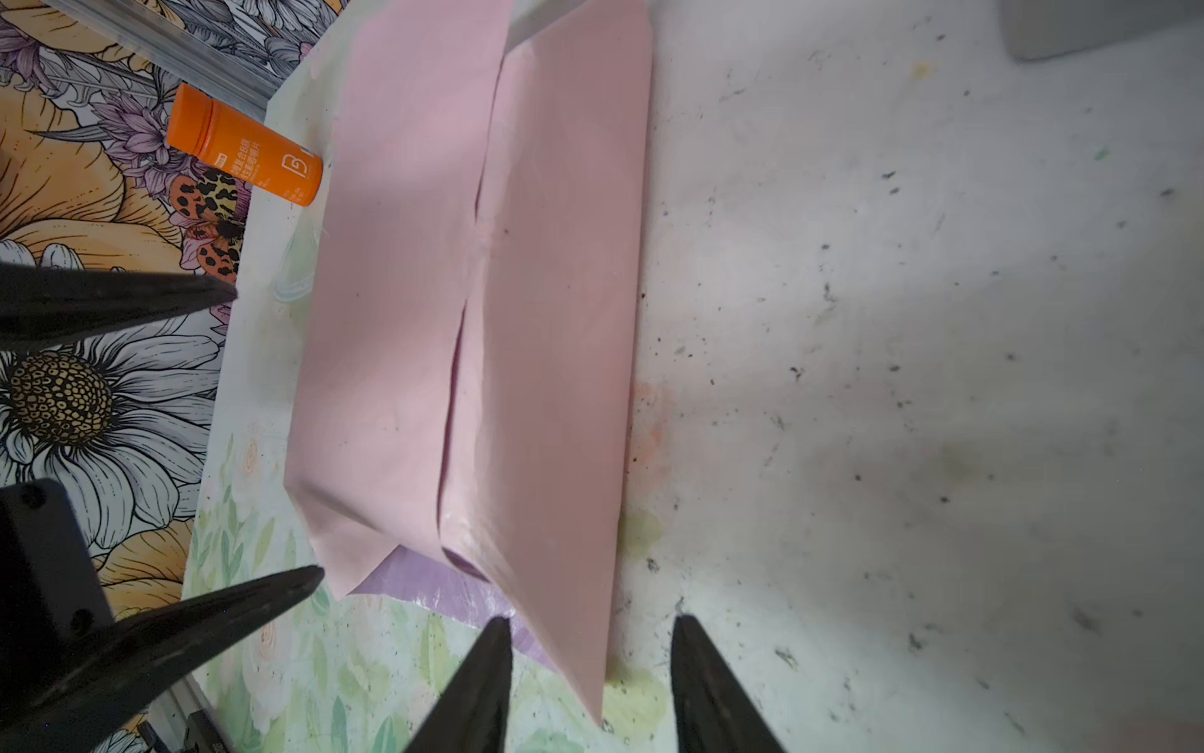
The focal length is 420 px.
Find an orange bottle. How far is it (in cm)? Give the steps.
Position in the image: (211, 132)
Endpoints: (230, 174), (256, 122)
Apparent size = √((256 - 230)² + (174 - 122)²) = 58 px
Real size ≈ 5.1 cm
Depth = focal length × real size / apparent size = 420 × 5.1 / 58 = 36.9 cm
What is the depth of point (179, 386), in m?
0.583
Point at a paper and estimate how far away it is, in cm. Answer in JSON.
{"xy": [458, 450], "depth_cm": 11.8}
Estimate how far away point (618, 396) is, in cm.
16.6
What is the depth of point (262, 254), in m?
0.525
